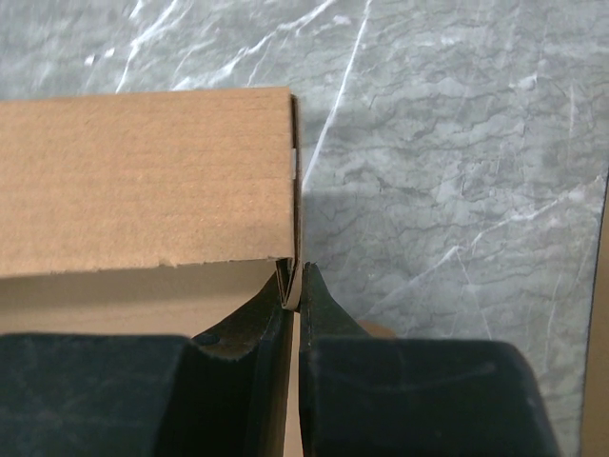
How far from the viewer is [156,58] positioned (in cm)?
19.1

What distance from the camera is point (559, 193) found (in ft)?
0.641

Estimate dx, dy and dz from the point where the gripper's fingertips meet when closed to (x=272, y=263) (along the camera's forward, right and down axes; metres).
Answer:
(0.034, -0.014, -0.001)

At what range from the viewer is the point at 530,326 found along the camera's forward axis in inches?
7.35

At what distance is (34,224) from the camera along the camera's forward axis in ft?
0.316

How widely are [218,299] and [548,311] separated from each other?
6.51 inches

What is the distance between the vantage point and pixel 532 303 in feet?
0.617

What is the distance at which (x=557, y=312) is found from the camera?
18.8cm

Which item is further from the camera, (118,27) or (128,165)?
(118,27)

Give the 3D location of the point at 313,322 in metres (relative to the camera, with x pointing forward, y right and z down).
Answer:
(0.087, 0.000, 0.022)

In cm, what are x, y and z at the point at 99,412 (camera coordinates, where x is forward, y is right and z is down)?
(3.0, -1.7, 1.5)

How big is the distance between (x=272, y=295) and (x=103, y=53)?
0.167m

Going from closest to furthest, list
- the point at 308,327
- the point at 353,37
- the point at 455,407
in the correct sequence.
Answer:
the point at 455,407 → the point at 308,327 → the point at 353,37

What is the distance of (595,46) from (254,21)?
18.9cm

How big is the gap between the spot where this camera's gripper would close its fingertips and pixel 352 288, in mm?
45

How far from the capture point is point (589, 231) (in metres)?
0.194

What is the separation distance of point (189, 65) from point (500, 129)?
0.545 feet

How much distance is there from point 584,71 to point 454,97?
7.7 centimetres

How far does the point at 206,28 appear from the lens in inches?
7.65

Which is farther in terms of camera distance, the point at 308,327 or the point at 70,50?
the point at 70,50

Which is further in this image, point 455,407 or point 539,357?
point 539,357

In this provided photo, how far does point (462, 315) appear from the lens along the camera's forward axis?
0.185 metres

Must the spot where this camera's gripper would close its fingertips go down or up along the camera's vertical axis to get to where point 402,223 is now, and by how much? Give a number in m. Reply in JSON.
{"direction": "up", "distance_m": 0.020}

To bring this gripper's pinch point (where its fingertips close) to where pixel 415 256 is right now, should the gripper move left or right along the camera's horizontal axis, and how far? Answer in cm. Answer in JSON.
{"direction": "right", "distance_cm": 5.7}

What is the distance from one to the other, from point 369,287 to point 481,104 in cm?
11.5

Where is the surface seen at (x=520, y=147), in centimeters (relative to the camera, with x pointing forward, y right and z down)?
(19.7, 11.1, -4.2)

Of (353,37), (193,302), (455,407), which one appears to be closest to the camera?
(455,407)
